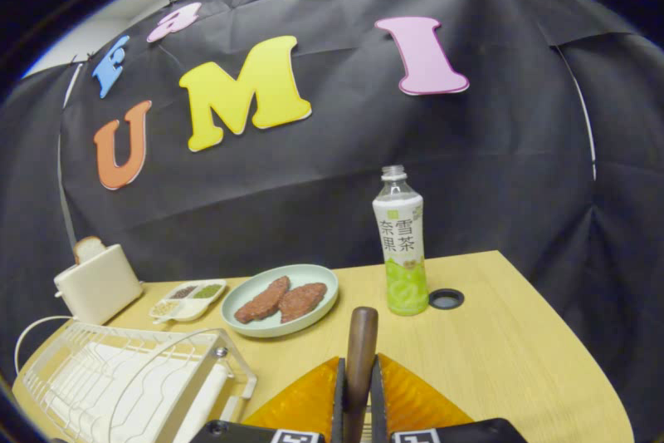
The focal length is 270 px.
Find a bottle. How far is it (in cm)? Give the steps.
Position in the image: (402, 243)
Opposite edges: (381, 241), (423, 239)
Size in the image = sqrt((423 - 381)^2 + (241 - 239)^2) = 42 px
Physical size: about 5.0 cm
Distance = focal length * physical size / size in the image = 270 * 5.0 / 42 = 32.1 cm
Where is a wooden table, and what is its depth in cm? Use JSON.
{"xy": [526, 364], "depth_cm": 22.9}
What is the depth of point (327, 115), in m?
0.501
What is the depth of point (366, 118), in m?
0.500
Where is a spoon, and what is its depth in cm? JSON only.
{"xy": [360, 356], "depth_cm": 12.4}
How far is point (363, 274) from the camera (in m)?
0.528
